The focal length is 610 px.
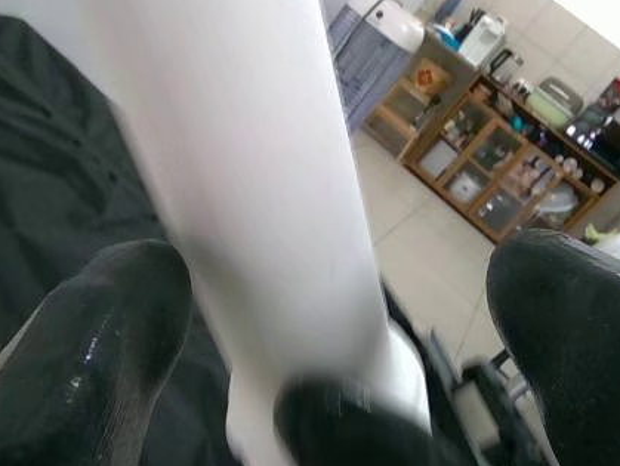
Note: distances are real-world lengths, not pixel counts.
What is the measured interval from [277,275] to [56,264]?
1.164 ft

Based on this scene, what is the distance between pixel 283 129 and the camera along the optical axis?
86 mm

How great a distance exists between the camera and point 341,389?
10.6cm

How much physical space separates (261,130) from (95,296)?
0.106 feet

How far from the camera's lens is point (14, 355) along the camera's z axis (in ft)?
0.20

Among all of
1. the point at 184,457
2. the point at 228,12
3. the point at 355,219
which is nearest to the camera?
the point at 228,12

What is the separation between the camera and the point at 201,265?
9.8 centimetres

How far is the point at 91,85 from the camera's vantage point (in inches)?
25.30

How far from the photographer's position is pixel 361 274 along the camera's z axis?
0.10 meters

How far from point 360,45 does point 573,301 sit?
104.6cm

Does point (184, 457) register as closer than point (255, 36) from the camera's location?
No

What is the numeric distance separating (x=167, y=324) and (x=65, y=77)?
61.1cm

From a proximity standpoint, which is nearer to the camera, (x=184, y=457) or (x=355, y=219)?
(x=355, y=219)

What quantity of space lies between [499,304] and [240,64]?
57 millimetres

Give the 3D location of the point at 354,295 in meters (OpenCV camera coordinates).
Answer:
(0.007, 0.011, 0.103)

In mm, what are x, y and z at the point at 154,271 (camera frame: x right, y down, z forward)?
(-21, 5, 81)

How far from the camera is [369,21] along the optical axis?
1.04m

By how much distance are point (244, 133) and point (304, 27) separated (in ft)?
0.06

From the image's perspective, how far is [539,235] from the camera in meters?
0.10

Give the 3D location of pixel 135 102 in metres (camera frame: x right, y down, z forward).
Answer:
(-0.025, -0.019, 0.085)

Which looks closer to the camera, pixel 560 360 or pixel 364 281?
pixel 560 360

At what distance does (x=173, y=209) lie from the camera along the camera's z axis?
9.4 centimetres

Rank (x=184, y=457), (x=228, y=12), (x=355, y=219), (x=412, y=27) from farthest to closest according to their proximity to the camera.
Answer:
(x=412, y=27), (x=184, y=457), (x=355, y=219), (x=228, y=12)
